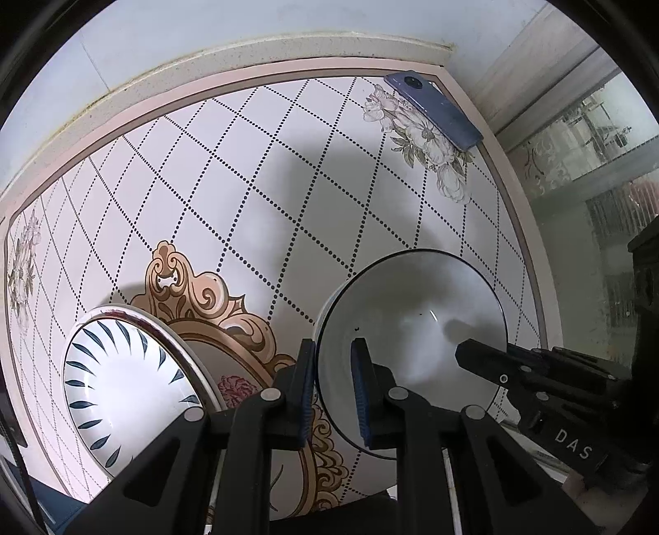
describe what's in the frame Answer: A wrist-camera view of black gripper fingers over a patterned tabletop with a dark-rimmed white bowl, a white dish with blue leaf-like marks, and a blue phone near the far edge.
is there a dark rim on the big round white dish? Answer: Yes, its rim is dark.
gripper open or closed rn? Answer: Open
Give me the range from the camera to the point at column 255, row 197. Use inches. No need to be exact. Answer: roughly 9 inches
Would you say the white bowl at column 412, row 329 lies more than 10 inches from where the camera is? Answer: no
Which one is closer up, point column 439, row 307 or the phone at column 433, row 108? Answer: point column 439, row 307
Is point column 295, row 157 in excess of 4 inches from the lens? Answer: yes
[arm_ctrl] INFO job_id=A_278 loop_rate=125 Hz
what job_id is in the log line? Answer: The job_id is A_278.
